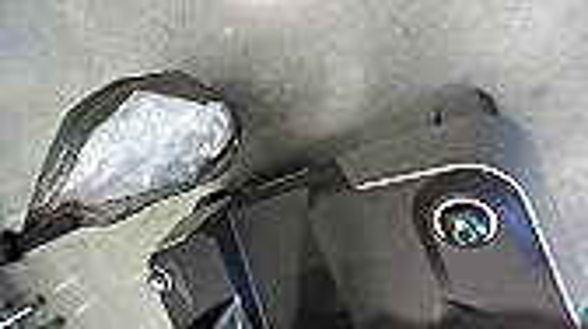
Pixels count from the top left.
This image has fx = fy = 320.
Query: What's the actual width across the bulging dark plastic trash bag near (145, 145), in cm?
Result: Approx. 17.9 cm.
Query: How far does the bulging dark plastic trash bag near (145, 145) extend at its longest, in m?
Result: Approx. 0.289 m.
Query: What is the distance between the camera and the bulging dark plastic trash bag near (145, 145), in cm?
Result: Approx. 46.0 cm.
